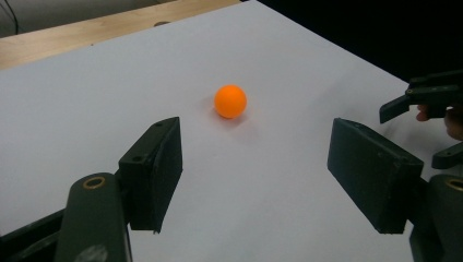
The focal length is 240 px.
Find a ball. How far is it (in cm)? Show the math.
Position in the image: (229, 100)
Endpoints: (230, 84), (230, 119)
Size in pixels = 119 - 84 = 35 px
Physical size ≈ 4.2 cm
Depth = focal length × physical size / size in pixels = 240 × 4.2 / 35 = 28.8 cm
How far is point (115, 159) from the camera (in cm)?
23.6
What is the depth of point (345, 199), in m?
0.260
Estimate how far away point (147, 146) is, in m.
0.076
